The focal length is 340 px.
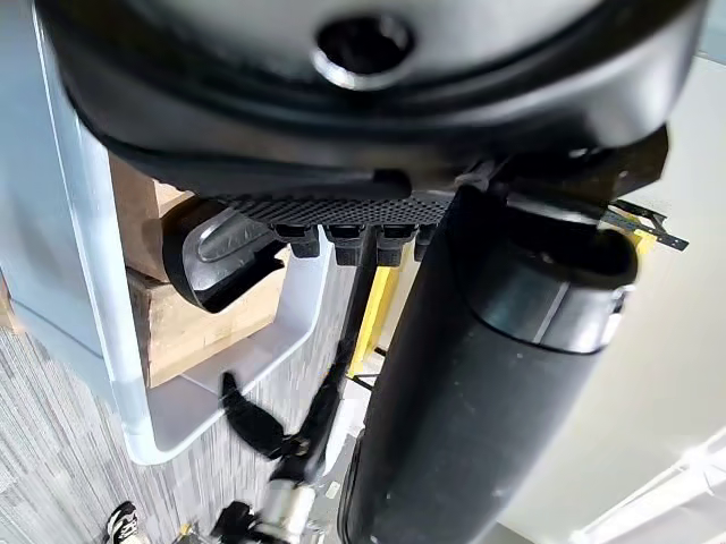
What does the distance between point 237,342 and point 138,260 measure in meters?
0.25

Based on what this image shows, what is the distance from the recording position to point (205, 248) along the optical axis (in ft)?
1.47

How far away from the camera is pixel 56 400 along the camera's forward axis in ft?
2.40

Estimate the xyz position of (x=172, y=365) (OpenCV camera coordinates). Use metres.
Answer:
(-0.320, 0.124, 0.535)

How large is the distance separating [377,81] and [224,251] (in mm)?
490

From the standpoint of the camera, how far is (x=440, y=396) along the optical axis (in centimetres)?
7.0

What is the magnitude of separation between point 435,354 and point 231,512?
1.184 ft

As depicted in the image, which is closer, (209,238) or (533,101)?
(533,101)

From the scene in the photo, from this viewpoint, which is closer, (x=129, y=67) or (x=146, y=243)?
(x=129, y=67)

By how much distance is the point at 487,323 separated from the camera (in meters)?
0.06

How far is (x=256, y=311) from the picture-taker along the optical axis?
0.66m

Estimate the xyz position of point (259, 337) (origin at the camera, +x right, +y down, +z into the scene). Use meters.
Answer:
(-0.236, 0.101, 0.675)

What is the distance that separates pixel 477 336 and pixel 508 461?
3.2cm

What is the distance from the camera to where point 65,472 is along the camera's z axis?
2.687ft

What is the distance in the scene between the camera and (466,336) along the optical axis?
6.3cm

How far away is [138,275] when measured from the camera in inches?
17.90

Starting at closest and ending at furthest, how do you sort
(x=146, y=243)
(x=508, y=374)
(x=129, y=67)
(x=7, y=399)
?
(x=129, y=67), (x=508, y=374), (x=146, y=243), (x=7, y=399)
